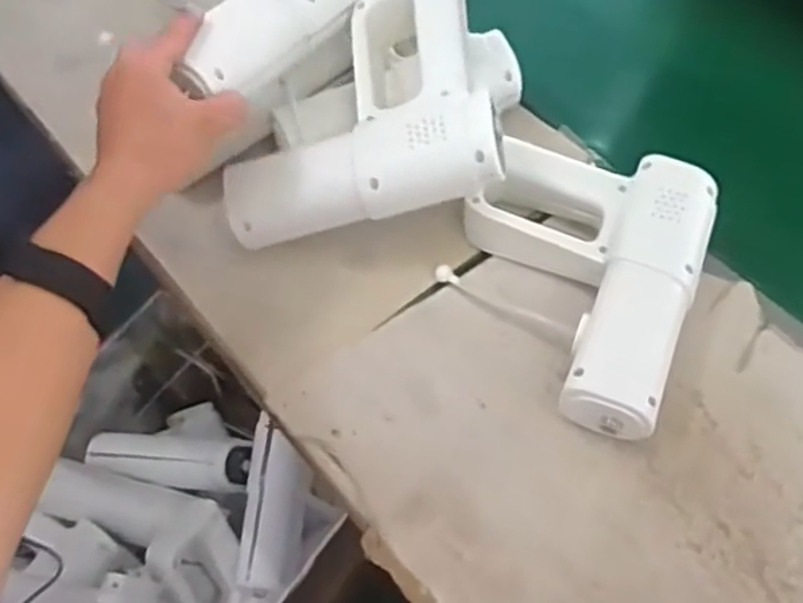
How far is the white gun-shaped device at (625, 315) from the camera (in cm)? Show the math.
Edges: (643, 157), (641, 439)
Actual size ≈ 20.6 cm
Size in pixels = √((643 − 641)² + (439 − 157)²) = 282 px
Focal length ≈ 790 px
Distance from the camera = focal length × actual size ÷ size in pixels = 790 × 20.6 ÷ 282 = 57.7 cm
